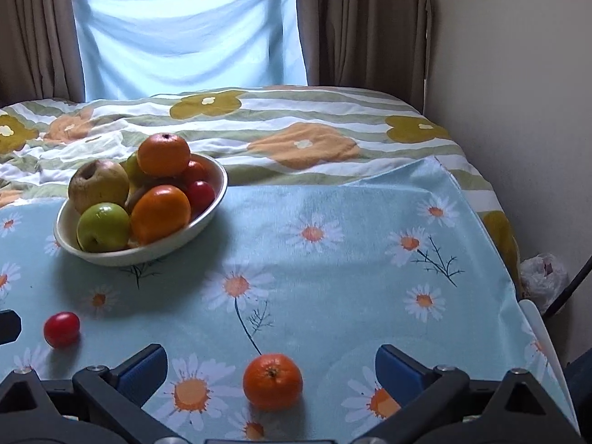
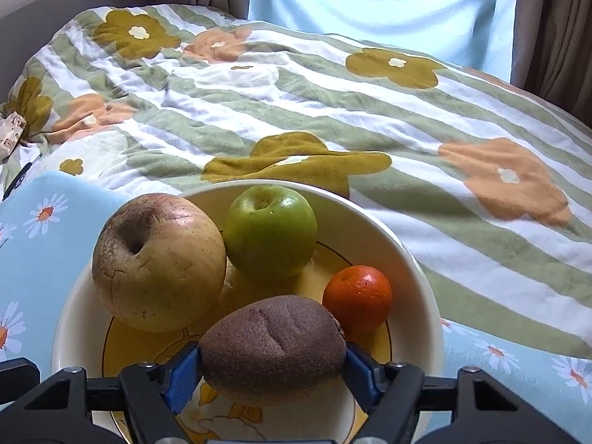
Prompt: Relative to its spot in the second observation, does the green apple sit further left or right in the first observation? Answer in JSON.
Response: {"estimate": "left"}

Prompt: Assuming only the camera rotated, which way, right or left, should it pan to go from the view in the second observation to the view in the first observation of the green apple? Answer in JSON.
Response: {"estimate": "right"}

